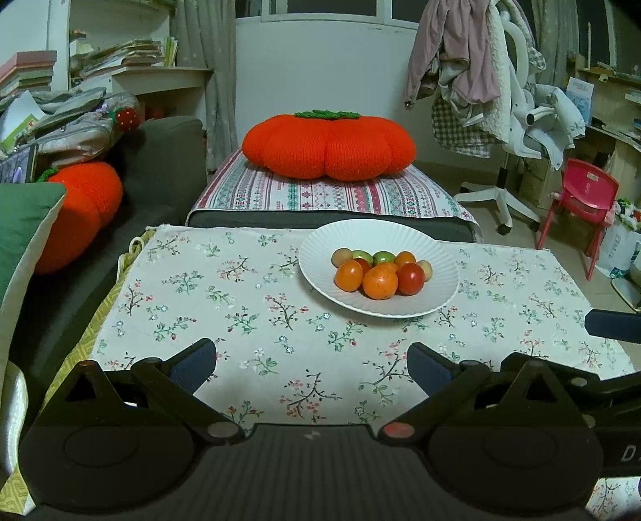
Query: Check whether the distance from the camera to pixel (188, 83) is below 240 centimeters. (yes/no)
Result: yes
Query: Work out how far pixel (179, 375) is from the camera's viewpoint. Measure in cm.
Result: 10.0 centimeters
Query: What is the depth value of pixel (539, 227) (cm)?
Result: 133.9 centimeters
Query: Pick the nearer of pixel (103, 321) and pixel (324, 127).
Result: pixel (103, 321)
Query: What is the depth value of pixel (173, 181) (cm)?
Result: 55.9 centimeters
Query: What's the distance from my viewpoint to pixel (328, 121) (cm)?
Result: 54.1 centimeters
